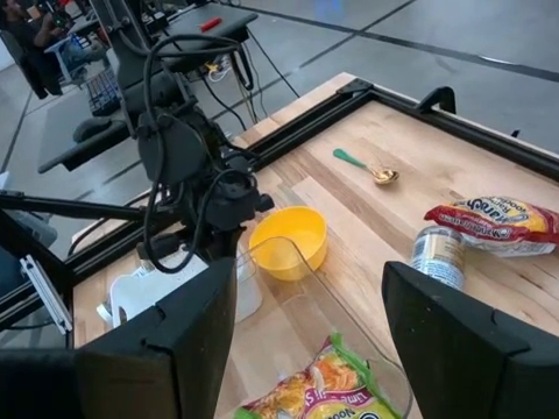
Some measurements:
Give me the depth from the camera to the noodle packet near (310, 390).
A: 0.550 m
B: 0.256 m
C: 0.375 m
C
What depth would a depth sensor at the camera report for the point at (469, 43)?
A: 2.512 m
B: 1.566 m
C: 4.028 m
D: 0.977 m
A
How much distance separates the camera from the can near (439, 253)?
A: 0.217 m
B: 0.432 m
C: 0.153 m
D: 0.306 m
B
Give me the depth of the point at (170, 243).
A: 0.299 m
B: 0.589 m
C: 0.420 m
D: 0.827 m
C
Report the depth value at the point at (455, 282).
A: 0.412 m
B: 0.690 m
A
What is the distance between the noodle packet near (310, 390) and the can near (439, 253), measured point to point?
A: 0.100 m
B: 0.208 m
B
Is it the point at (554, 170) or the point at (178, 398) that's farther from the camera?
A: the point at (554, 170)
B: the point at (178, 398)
A
